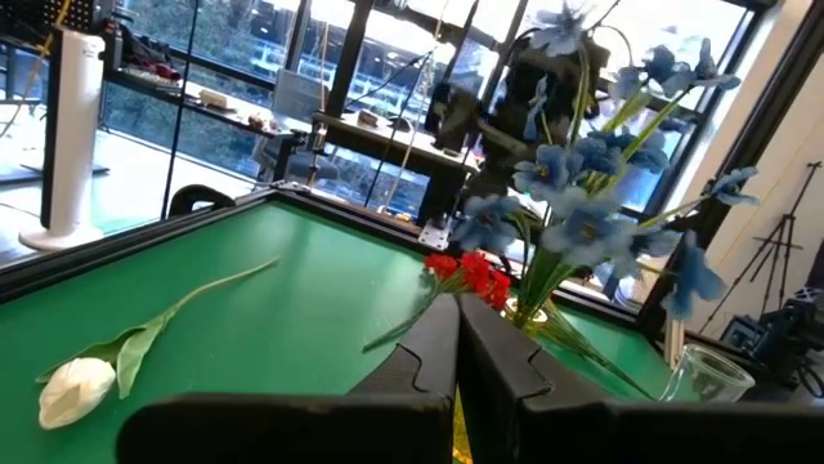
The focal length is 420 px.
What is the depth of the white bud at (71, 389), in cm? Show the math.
True size ≈ 3.2 cm
Edge pixels: (55, 370), (89, 411)
Size in the image = √((89 - 55)² + (411 - 370)²) = 53 px
Depth = focal length · true size / size in the image = 420 · 3.2 / 53 = 25.4 cm
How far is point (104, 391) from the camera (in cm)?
26.2
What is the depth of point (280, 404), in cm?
3.6
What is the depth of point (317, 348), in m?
0.433
